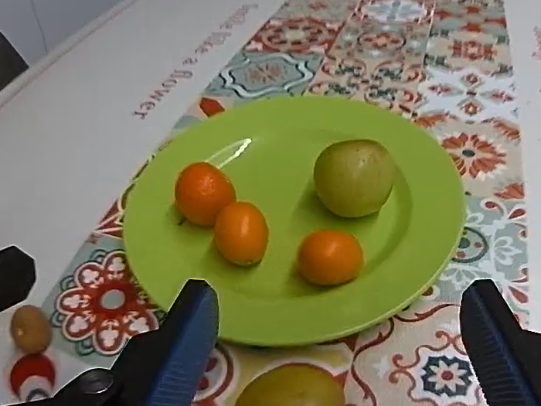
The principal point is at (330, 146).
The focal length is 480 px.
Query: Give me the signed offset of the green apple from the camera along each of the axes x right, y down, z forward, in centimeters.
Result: (0.9, 1.0, 28.1)
